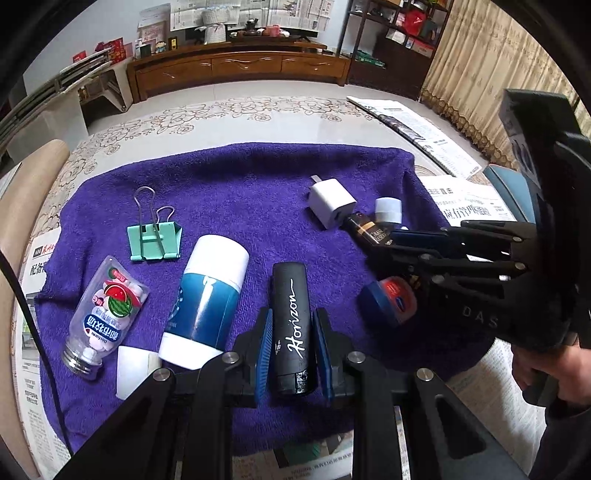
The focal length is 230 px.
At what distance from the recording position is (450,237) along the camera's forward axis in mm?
135

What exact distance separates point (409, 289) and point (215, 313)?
123 millimetres

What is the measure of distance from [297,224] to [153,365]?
0.14 metres

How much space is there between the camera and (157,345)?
0.389ft

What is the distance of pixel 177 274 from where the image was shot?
0.472 ft

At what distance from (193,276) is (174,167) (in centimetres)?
11.3

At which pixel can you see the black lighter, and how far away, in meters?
(292, 325), 0.115 meters

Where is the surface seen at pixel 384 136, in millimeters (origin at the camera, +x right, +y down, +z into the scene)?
(145, -190, 299)

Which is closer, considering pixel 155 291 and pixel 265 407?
pixel 265 407

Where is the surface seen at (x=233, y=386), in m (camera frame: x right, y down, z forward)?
(-0.019, 0.043, 0.066)

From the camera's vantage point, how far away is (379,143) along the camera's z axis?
0.922 feet

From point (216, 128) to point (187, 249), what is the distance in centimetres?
18.9

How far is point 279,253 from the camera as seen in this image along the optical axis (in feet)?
0.53

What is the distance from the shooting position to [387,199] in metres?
0.17

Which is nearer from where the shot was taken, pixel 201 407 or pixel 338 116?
pixel 201 407

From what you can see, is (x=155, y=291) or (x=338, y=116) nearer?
(x=155, y=291)

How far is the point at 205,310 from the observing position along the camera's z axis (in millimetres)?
104

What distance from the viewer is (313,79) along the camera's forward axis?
150.2 centimetres
